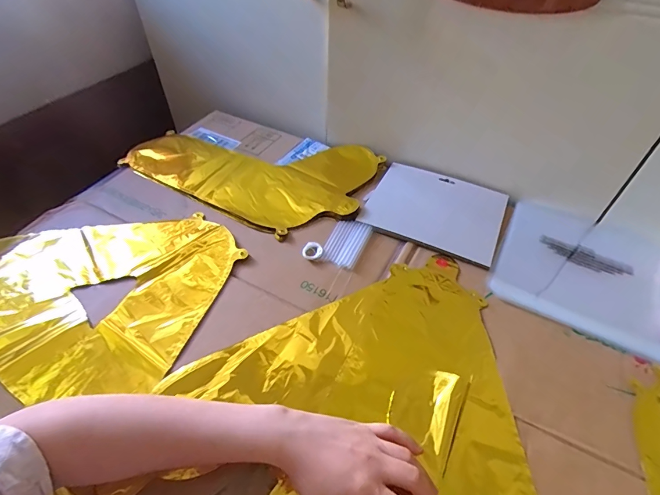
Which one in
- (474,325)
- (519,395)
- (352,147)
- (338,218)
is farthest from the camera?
(352,147)

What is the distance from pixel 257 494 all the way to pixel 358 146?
54.7 cm

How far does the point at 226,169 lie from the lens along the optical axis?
63.4 centimetres

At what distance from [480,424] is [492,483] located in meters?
0.05

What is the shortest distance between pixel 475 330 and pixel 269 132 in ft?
1.66

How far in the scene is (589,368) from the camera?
419mm

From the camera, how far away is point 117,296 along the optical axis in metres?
0.47

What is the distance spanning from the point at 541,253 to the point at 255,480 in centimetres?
45.1

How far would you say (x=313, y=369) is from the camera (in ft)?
1.34

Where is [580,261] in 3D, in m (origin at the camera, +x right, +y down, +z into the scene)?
(0.345, 0.019, 0.527)

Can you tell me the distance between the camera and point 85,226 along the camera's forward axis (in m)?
0.54

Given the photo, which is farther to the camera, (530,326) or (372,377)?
(530,326)

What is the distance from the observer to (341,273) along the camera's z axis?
499 millimetres

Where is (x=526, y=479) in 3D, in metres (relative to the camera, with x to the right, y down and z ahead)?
(0.177, 0.209, 0.345)

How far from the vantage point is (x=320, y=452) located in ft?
1.02

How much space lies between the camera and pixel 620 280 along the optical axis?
0.51 m

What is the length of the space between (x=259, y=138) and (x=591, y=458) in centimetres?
65.3

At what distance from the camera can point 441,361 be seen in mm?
416

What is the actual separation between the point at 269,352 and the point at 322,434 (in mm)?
119

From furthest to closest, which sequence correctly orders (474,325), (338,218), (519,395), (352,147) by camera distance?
(352,147) → (338,218) → (474,325) → (519,395)

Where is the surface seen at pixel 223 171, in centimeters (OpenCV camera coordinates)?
(-17.5, -12.6, 63.0)

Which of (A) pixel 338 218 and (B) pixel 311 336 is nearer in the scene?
(B) pixel 311 336

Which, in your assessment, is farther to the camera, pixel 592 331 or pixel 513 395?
pixel 592 331
